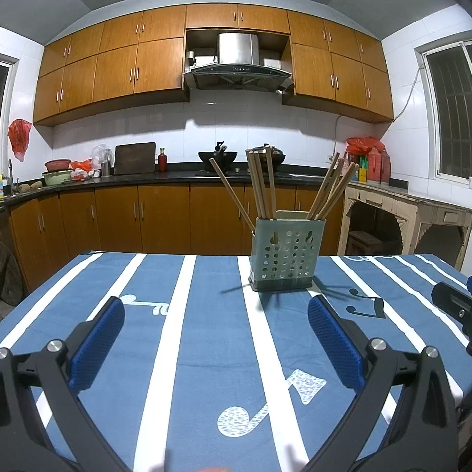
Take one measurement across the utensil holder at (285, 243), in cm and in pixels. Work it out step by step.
Physical span ≈ 15.5 cm
Edges: (283, 290), (290, 211)
Span in pixels = √((290 − 283)² + (290 − 211)²) = 79 px
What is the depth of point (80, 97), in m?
1.416
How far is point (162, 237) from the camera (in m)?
1.610
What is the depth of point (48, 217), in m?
1.378
